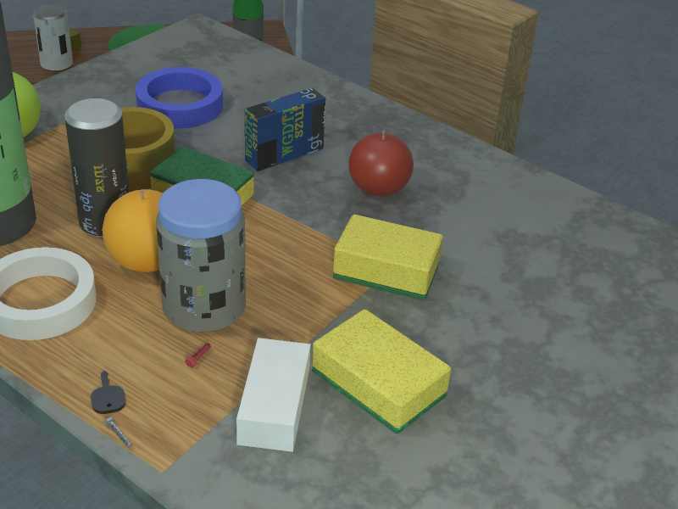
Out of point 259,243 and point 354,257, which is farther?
point 259,243

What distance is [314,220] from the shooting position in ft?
3.57

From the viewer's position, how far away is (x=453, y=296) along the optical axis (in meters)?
1.00

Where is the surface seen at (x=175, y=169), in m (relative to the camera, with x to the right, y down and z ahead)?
(-0.171, -0.090, 1.094)

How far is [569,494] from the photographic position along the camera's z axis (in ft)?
2.70

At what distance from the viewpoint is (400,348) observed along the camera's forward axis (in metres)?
0.89

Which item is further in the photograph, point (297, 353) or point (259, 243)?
point (259, 243)

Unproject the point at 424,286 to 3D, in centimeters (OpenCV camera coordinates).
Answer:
(8.0, 3.0, 98.3)

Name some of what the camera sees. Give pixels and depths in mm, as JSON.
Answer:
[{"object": "sponge", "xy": [380, 370], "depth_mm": 870}, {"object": "jar", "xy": [202, 254], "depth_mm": 883}]

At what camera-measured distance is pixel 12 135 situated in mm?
977

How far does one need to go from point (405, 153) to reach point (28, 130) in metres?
0.42

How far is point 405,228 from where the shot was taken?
3.344 feet

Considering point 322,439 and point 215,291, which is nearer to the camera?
point 322,439

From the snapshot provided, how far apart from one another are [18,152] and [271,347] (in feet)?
1.06

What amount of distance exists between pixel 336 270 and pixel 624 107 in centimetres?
182.6

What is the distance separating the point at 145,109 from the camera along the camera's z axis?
3.772 feet

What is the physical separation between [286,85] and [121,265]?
39.4 centimetres

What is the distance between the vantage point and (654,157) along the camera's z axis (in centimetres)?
245.9
